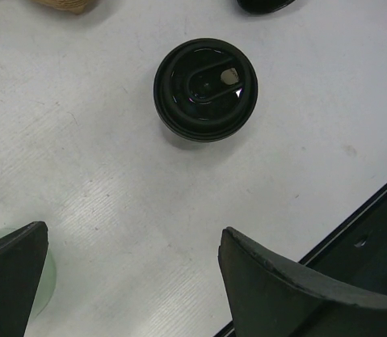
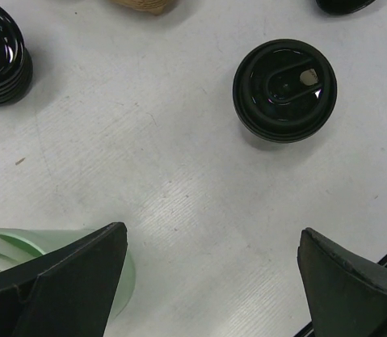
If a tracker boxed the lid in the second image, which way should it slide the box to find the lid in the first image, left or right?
left
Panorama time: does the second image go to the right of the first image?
no
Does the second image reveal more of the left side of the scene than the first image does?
yes
